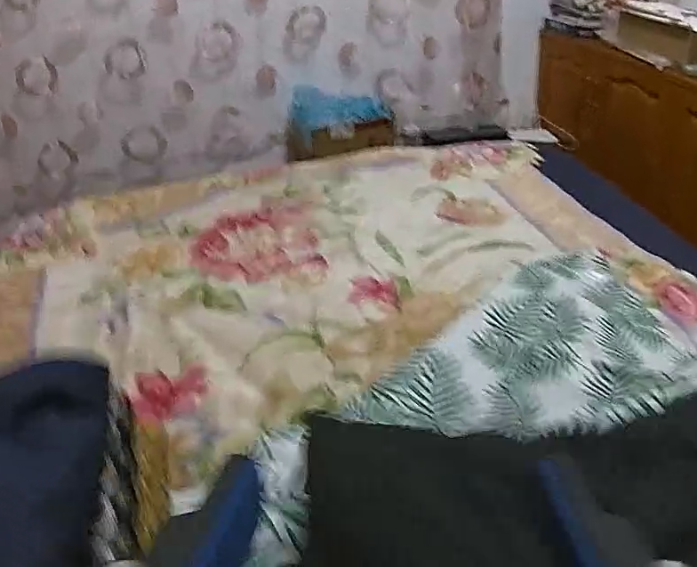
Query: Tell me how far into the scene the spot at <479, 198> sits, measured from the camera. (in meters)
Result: Roughly 1.170 meters.
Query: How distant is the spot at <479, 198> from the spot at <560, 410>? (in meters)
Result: Just about 0.686 meters.
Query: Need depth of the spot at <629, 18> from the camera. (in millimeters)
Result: 1560 millimeters from the camera.
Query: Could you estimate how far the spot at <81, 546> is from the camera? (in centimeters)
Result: 15.4 centimeters or so.
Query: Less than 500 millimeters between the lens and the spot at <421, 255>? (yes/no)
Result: No.
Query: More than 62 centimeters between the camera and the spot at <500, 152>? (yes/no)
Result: Yes.
